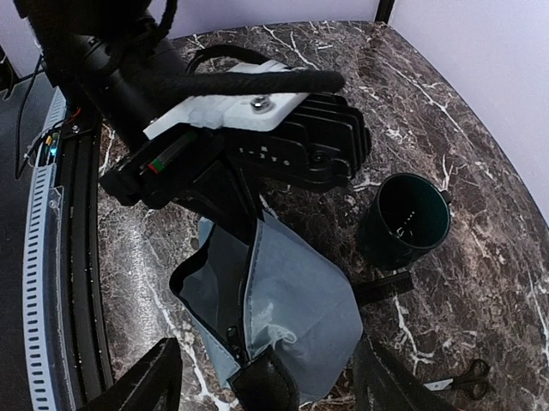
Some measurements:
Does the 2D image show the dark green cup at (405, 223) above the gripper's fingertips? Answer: yes
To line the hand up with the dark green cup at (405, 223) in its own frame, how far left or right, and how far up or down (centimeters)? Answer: 17.4 centimeters right, then 8.0 centimeters down
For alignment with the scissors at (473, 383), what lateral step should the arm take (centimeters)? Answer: 25.0 centimeters right
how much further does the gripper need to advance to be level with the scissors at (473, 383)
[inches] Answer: 2.8 inches
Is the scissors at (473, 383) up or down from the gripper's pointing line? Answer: down
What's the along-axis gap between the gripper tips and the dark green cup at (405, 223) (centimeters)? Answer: 23.9 centimeters
